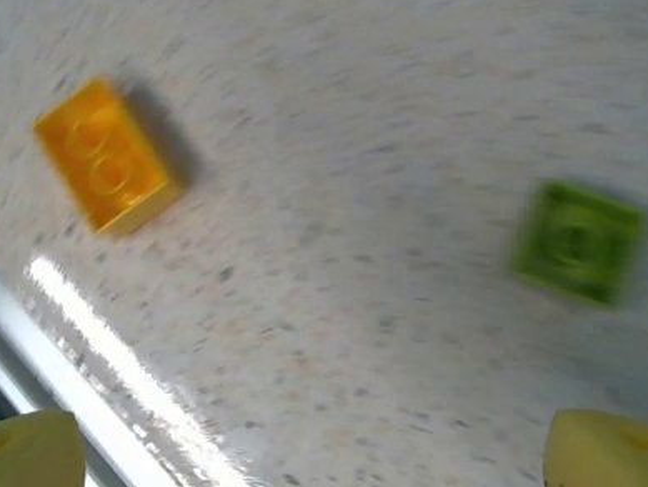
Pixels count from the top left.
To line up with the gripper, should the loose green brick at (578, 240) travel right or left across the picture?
left
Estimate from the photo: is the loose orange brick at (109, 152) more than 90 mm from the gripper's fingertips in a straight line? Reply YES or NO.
YES
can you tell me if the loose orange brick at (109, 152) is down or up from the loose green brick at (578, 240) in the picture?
up
